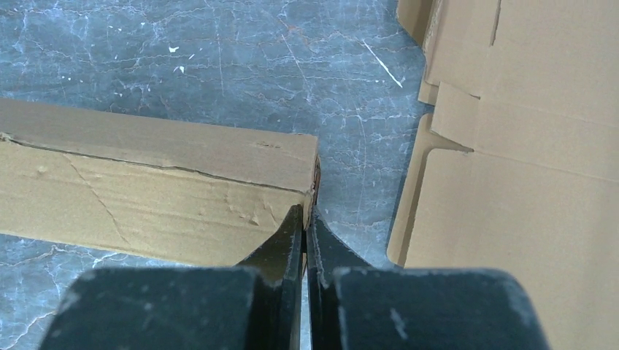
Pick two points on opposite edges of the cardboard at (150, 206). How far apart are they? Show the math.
True size ≈ 7.0 cm
Edge pixels: (144, 255), (161, 120)
Size in the image = sqrt((161 - 144)^2 + (255 - 120)^2) = 136 px
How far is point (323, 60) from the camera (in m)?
0.346
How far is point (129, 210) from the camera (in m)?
0.154
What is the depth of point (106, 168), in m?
0.150
